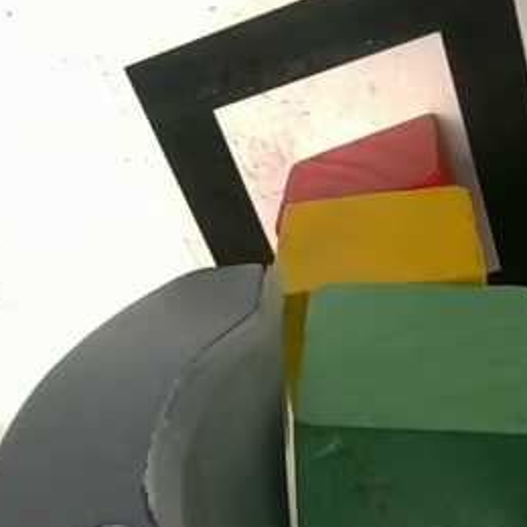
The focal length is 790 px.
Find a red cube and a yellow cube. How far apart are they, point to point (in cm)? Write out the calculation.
Red cube: at (396, 159), depth ~ 19.3 cm
Yellow cube: at (392, 236), depth ~ 16.1 cm
Gap across the image ~ 2.4 cm
Depth gap = 19.3 - 16.1 = 3.2 cm
Total distance = sqrt(gap across the image**2 + depth gap**2) = sqrt(2.4**2 + 3.2**2) = 4.0 cm
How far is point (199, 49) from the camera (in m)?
0.202
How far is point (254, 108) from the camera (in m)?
0.209
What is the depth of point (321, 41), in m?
0.197
